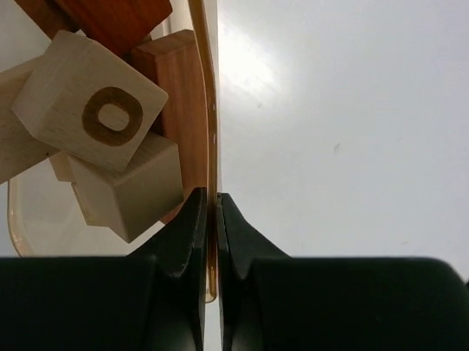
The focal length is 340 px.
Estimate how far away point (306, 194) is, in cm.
27.3
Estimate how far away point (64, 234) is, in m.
0.246
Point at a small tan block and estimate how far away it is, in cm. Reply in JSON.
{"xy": [85, 104], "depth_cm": 9.8}
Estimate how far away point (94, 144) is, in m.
0.103
